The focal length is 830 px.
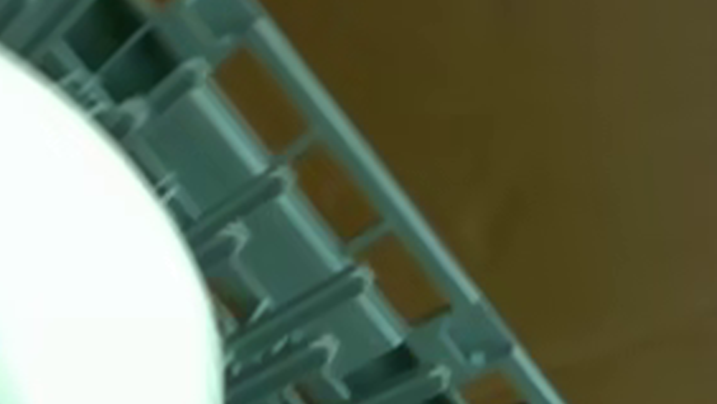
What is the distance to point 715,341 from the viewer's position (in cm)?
50.0

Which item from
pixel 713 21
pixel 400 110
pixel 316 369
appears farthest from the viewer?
pixel 400 110

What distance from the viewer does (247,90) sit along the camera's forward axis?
37.8cm

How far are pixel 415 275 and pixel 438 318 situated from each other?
0.023 metres

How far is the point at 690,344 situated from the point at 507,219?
0.405 feet

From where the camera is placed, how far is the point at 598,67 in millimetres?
465

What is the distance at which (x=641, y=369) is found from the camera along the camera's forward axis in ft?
1.699

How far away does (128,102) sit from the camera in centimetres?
37.1

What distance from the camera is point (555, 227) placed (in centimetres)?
49.9

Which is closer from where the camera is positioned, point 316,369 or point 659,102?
point 316,369

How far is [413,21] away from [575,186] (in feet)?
0.421

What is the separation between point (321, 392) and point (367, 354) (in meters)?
0.029

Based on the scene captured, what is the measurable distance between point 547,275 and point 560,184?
0.057m

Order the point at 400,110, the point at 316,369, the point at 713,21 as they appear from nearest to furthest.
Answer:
the point at 316,369
the point at 713,21
the point at 400,110

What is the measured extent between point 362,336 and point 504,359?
66mm

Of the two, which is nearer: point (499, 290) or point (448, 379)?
point (448, 379)

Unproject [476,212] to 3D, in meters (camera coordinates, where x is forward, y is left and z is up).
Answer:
(0.508, -0.067, -0.007)

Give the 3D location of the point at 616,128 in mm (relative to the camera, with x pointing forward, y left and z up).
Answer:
(473, -132, 37)

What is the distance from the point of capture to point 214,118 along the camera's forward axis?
379 mm

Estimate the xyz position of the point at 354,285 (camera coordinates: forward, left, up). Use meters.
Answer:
(0.339, 0.002, -0.034)

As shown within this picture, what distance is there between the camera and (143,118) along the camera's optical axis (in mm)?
374

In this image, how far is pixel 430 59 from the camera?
0.486 meters
